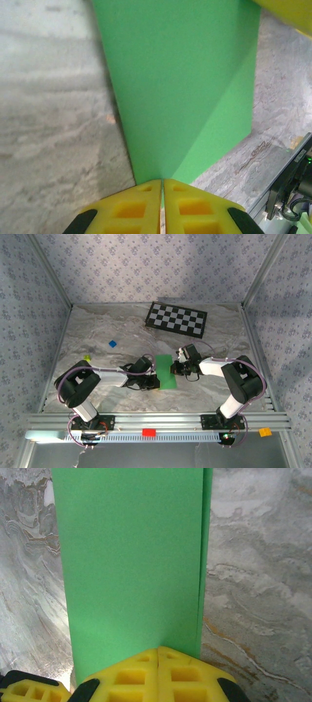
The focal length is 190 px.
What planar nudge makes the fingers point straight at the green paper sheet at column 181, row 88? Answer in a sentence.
Move the gripper 0.3in right and 1.9in up.
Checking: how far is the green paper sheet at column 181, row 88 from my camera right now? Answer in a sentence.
The green paper sheet at column 181, row 88 sits about 3.3in away.
